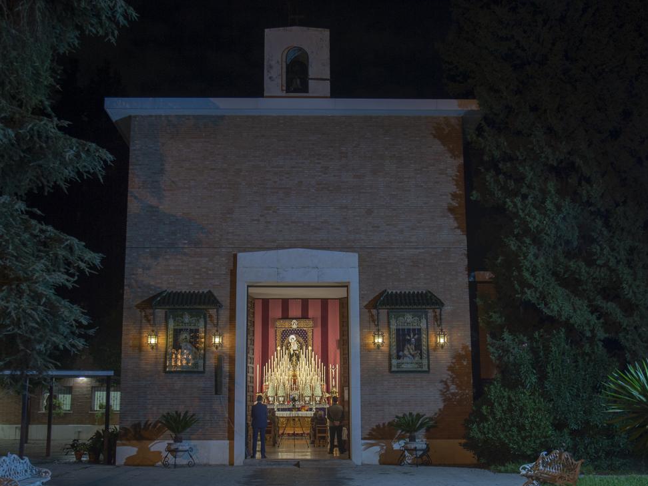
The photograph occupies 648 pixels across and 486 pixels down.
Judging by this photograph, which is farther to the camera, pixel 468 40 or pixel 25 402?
pixel 468 40

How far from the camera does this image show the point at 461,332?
17787 mm

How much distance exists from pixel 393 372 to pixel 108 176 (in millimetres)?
13223

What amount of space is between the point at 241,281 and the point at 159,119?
15.0 ft

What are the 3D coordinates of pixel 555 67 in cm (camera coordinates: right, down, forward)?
(542, -411, 1758)

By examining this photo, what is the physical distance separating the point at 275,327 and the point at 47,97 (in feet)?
37.8

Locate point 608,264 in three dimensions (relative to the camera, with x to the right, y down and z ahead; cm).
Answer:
(633, 48, 1672)

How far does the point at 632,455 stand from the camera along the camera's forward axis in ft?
54.4

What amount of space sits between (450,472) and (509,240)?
5.46 m

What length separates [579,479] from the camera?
13850mm

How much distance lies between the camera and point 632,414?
432 inches

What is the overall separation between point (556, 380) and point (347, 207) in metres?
6.19

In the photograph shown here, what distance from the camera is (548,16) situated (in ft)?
58.6

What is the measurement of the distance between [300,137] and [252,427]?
7.21 metres

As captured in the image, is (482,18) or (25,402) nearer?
(25,402)

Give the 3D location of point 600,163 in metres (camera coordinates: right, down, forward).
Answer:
(6.38, -1.83, 17.34)

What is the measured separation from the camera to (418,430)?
1694cm

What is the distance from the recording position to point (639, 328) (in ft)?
54.3

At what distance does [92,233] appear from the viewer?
81.2 feet

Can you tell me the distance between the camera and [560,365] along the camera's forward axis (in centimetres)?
1618
